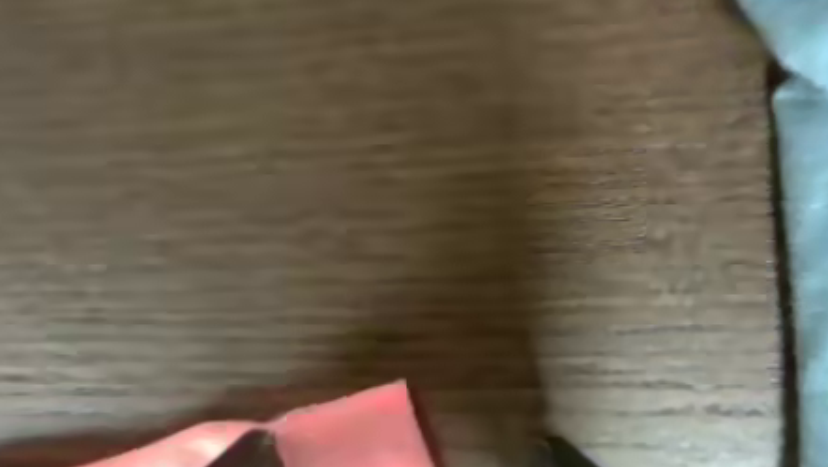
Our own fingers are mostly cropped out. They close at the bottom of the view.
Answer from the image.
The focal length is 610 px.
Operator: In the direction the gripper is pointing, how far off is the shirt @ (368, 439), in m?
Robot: 0.006 metres along the approach axis.
